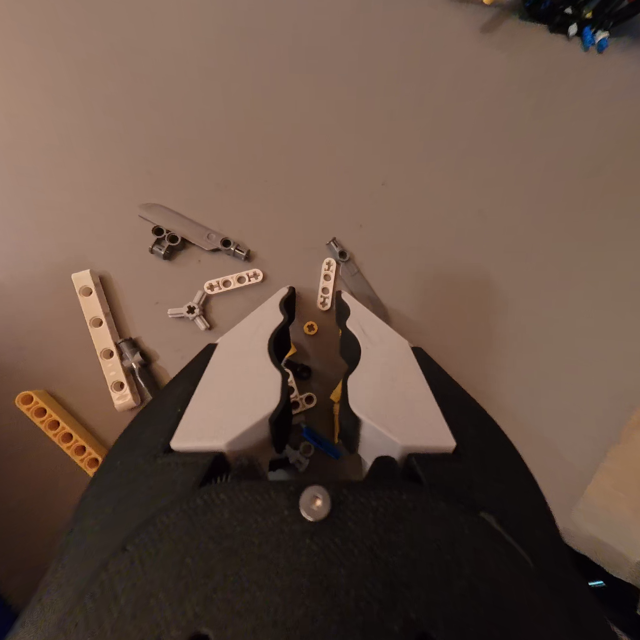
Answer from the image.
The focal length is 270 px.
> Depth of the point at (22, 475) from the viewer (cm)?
Roughly 12.0 cm
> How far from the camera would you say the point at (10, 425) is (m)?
Roughly 0.122 m
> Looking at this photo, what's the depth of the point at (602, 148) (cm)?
Roughly 21.7 cm
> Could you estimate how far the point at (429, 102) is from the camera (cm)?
Roughly 19.3 cm
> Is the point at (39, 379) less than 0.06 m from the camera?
No
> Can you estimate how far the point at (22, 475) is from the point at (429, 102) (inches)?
Roughly 12.5 in
